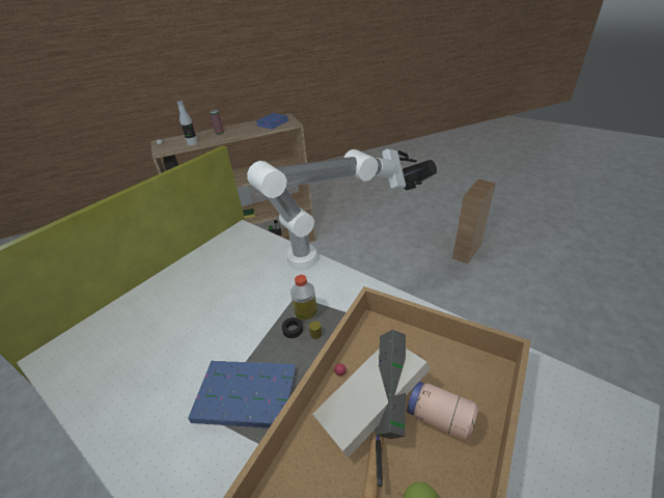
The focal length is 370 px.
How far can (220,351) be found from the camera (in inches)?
36.24

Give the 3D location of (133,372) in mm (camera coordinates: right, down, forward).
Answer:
(-481, 300, 887)

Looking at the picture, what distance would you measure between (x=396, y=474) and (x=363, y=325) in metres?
0.354

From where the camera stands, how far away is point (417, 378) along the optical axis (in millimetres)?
726

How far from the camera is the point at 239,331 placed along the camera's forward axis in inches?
38.04

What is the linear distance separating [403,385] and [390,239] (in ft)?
6.724

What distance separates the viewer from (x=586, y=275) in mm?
2288

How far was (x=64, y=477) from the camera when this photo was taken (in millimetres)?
1558

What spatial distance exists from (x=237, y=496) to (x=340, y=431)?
0.673ft

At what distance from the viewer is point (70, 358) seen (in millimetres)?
934

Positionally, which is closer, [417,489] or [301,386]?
[417,489]

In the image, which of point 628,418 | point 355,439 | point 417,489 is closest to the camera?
point 417,489

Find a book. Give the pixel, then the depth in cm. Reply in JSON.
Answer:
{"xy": [243, 393], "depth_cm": 79.9}

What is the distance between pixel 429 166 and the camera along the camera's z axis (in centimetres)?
127.9

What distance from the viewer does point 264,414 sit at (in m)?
0.759

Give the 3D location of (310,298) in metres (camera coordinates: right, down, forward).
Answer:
(-0.054, 0.124, 0.921)

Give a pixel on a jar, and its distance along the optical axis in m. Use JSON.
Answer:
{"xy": [443, 410], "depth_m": 0.693}

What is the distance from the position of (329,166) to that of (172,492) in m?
0.811

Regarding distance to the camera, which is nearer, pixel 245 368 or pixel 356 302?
pixel 245 368

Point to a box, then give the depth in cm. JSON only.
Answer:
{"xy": [364, 400], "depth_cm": 72.1}
